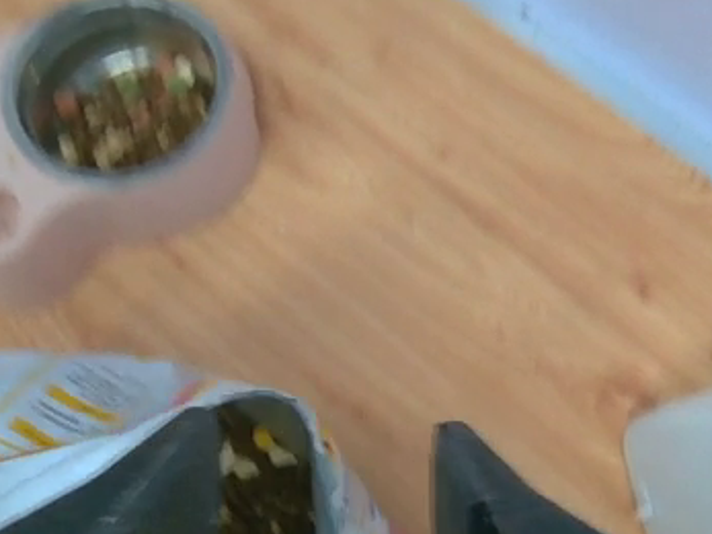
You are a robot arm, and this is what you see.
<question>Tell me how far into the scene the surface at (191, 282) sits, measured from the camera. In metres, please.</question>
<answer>about 0.537 m</answer>
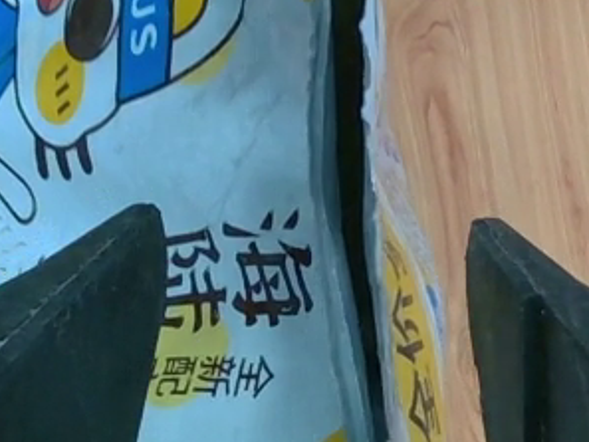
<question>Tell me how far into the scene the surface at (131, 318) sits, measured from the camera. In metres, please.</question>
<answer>about 0.129 m</answer>
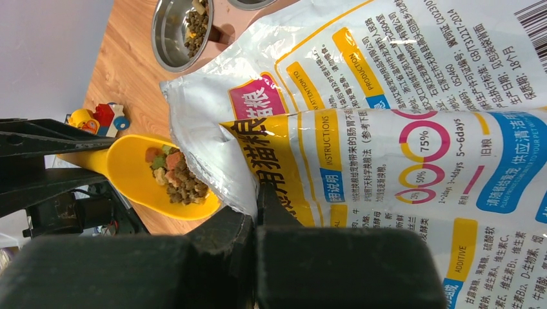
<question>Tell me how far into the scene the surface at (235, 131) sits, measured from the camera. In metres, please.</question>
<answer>about 0.131 m</answer>
